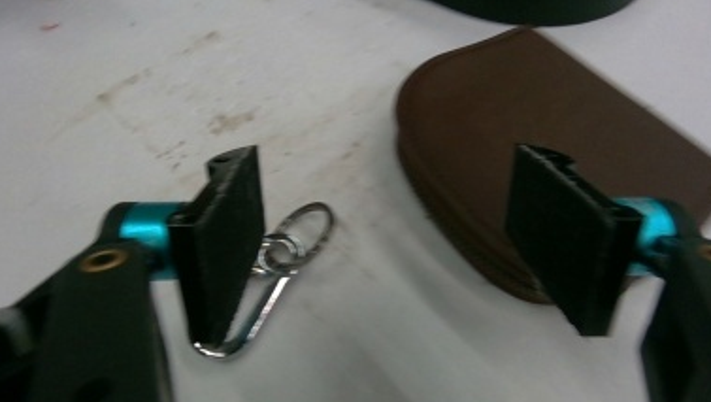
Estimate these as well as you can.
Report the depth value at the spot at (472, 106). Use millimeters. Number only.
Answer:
150
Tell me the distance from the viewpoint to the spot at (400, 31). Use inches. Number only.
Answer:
9.0
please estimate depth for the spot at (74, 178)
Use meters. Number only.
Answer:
0.183
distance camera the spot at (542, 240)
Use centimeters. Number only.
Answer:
9.1
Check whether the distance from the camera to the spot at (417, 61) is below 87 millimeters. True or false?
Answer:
False.
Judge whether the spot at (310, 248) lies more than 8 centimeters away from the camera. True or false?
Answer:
True.
